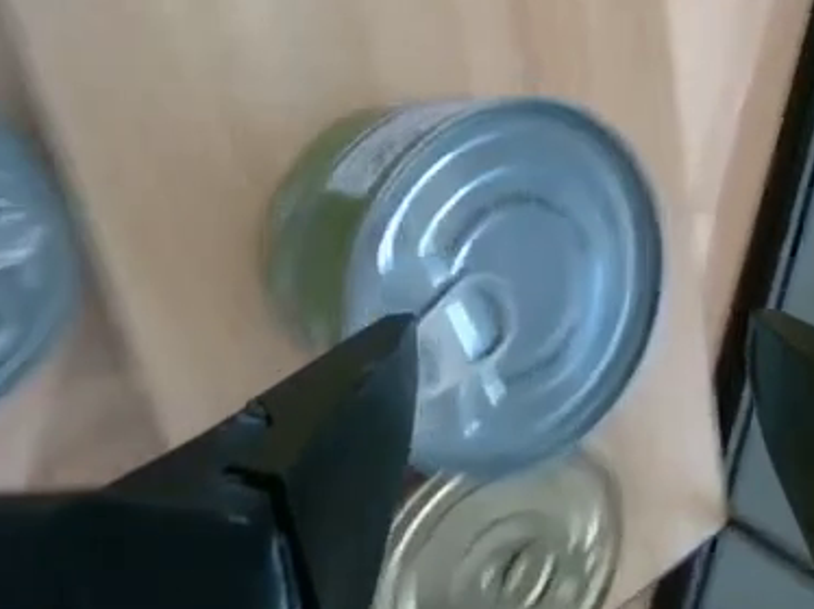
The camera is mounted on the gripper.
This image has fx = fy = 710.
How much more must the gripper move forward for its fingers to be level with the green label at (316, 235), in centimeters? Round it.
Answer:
~7 cm.
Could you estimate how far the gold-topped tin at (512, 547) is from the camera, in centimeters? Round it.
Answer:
~21 cm.
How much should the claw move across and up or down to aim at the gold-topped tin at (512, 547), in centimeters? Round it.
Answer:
Left 1 cm / down 11 cm.
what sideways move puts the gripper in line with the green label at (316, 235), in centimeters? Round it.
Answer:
Left 5 cm.
